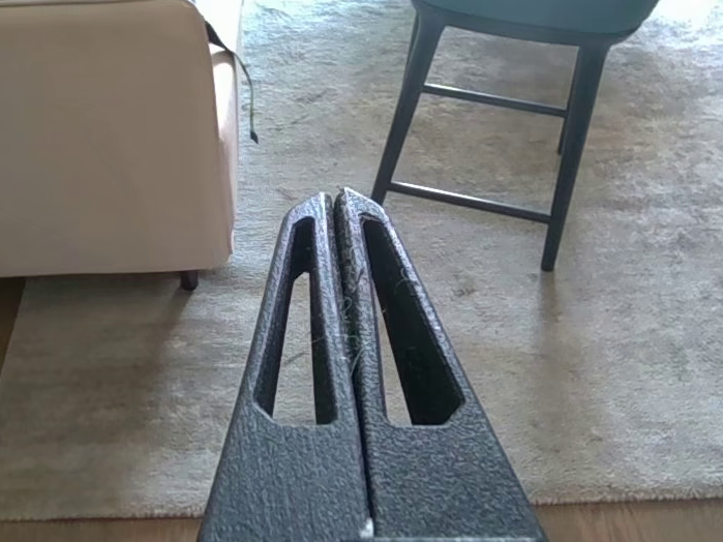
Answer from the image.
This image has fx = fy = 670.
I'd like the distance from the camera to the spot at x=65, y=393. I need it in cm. 115.1
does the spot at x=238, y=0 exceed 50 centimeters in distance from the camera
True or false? True.
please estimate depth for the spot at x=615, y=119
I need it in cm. 170.3
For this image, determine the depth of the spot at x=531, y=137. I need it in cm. 164.0
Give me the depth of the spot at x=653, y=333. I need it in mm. 1333
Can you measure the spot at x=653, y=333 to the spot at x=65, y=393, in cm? 109.5
